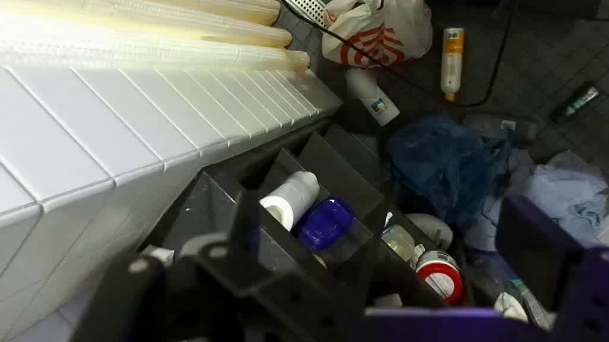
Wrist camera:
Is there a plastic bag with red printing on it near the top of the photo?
Yes, there is.
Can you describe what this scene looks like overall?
It is a dim, cluttered view of a dark compartmented holder with bottles and containers in it, beside a ledge of pale tiles. Plastic bags, more bottles and other odds and ends lie around it on a dark floor. Dark, blurry parts of a device fill the bottom of the view.
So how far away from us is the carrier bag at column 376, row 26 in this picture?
Depth: 44.4 inches.
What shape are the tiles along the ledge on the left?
Long rectangles
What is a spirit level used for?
A spirit level is used to check whether a surface is perfectly horizontal or vertical.
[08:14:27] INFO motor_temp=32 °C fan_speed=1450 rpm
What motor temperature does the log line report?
The log line reports a motor temperature of 32 °C.
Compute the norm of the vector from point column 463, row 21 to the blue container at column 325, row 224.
They're about 30.3 inches apart.
